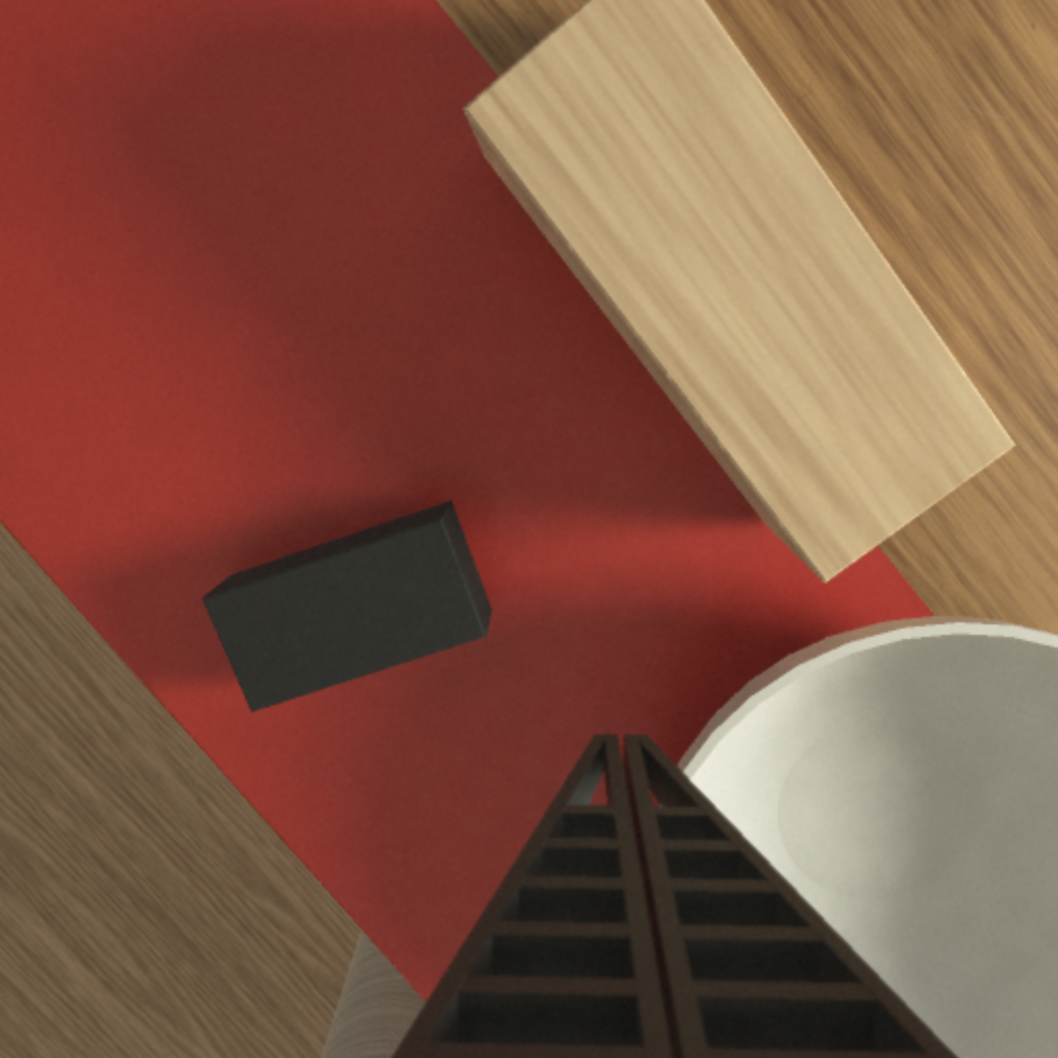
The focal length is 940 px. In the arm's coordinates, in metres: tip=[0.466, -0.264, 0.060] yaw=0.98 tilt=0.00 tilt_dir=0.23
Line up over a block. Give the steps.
Block: pixel (735, 268)
Spot straight below the gripper: (586, 522)
Gap right in the picture ≈ 0.030 m
Gap up in the picture ≈ 0.074 m
Picture right, in the arm's axes = (cos(yaw), sin(yaw)) = (cos(0.98), sin(0.98)) = (0.557, 0.830)
Picture up, in the arm's axes = (-sin(yaw), cos(yaw)) = (-0.830, 0.557)
Move = gap right * picture right + gap up * picture up = 0.030 * (0.557, 0.830) + 0.074 * (-0.830, 0.557) = (-0.045, 0.066) m
New position = tip + move = (0.466, -0.264) + (-0.045, 0.066) = (0.421, -0.198) m
Distance to move = sqrt((-0.045)^2 + 0.066^2) = 0.080 m
Lined up before moving (within 0.02 m)? 0.080 >= 0.02, so no
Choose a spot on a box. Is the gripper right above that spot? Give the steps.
Box: pixel (351, 606)
Spot straight below the gripper: (586, 522)
Gap right in the picture ≈ -0.070 m
Gap up in the picture ≈ -0.020 m
Picture right, in the arm's axes = (cos(yaw), sin(yaw)) = (cos(0.98), sin(0.98)) = (0.557, 0.830)
Picture up, in the arm's axes = (-sin(yaw), cos(yaw)) = (-0.830, 0.557)
Move = gap right * picture right + gap up * picture up = -0.070 * (0.557, 0.830) + (-0.020) * (-0.830, 0.557) = (-0.022, -0.069) m
New position = tip + move = (0.466, -0.264) + (-0.022, -0.069) = (0.444, -0.333) m
Distance to move = sqrt((-0.022)^2 + (-0.069)^2) = 0.072 m
Lined up (within 0.02 m)? 0.072 >= 0.02, so no
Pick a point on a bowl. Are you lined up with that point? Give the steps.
Bowl: pixel (992, 834)
Spot straight below the gripper: (586, 522)
Gap right in the picture ≈ 0.135 m
Gap up in the picture ≈ -0.104 m
Picture right, in the arm's axes = (cos(yaw), sin(yaw)) = (cos(0.98), sin(0.98)) = (0.557, 0.830)
Picture up, in the arm's axes = (-sin(yaw), cos(yaw)) = (-0.830, 0.557)
Move = gap right * picture right + gap up * picture up = 0.135 * (0.557, 0.830) + (-0.104) * (-0.830, 0.557) = (0.162, 0.054) m
New position = tip + move = (0.466, -0.264) + (0.162, 0.054) = (0.628, -0.210) m
Distance to move = sqrt(0.162^2 + 0.054^2) = 0.171 m
Lined up (within 0.02 m)? 0.171 >= 0.02, so no
